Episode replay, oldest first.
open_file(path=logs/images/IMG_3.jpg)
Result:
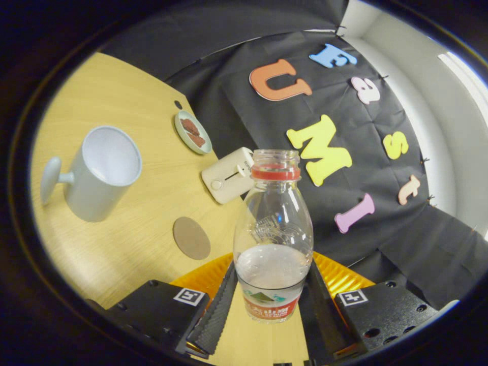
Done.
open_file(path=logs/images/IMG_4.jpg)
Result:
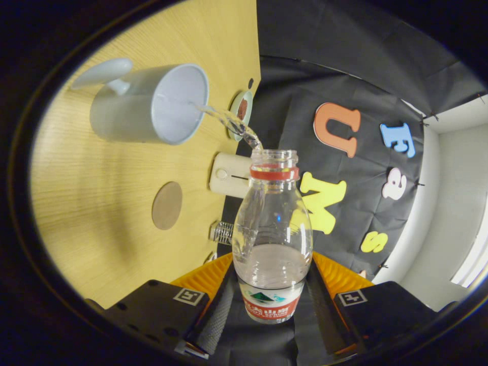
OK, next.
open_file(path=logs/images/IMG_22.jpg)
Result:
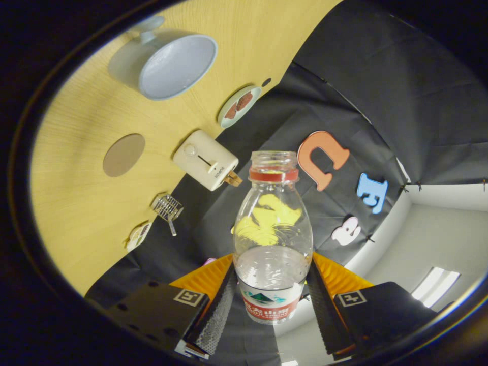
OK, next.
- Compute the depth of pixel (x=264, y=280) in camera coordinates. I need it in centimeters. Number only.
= 9.3
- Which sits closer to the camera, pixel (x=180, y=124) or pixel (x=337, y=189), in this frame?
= pixel (x=180, y=124)
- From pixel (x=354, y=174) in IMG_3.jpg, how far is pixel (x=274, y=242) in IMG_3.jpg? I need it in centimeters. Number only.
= 92.8
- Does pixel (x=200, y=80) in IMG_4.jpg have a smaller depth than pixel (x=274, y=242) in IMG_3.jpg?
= No
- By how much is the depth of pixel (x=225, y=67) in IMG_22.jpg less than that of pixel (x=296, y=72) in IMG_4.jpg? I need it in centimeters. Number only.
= 45.7
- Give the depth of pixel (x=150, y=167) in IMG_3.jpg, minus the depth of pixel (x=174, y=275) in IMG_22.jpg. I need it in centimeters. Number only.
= -56.1
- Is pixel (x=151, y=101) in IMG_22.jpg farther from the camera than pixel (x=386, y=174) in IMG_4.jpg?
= No
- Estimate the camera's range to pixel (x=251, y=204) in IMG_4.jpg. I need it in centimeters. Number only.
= 10.2
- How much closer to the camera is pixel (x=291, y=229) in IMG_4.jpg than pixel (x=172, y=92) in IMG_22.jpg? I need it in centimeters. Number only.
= 5.9
